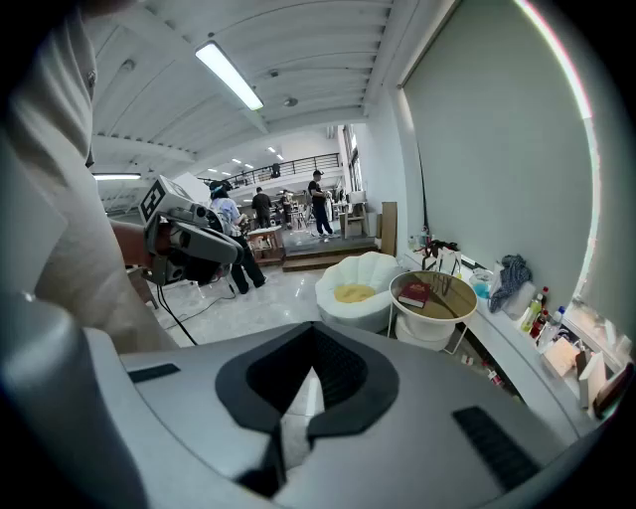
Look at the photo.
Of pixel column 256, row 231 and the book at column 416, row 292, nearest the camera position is the book at column 416, row 292.
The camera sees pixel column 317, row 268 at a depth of 2.7 meters.
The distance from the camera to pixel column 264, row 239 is 3.0 meters.
